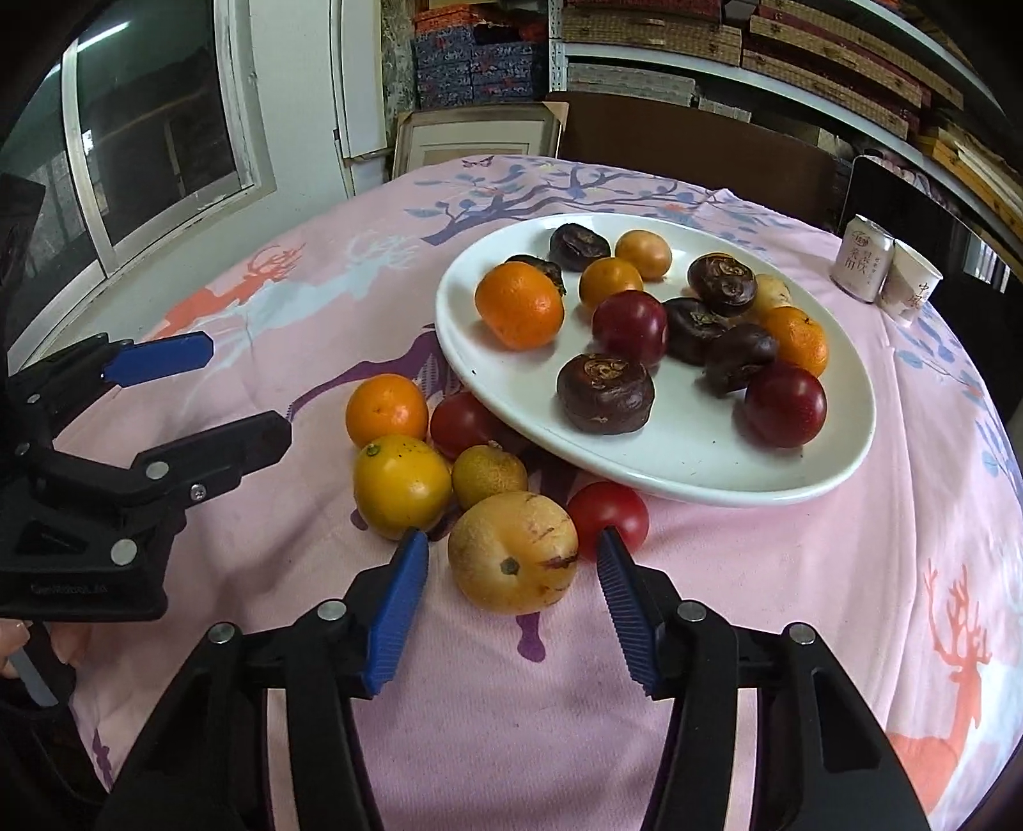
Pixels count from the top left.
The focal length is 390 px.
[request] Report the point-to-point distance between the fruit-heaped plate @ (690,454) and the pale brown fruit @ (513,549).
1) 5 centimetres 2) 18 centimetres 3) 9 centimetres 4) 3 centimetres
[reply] 3
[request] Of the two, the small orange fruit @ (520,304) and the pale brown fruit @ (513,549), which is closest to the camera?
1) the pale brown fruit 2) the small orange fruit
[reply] 1
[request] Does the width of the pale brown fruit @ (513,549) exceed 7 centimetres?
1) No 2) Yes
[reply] 1
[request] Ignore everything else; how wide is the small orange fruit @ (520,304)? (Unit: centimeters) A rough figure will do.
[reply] 4 centimetres
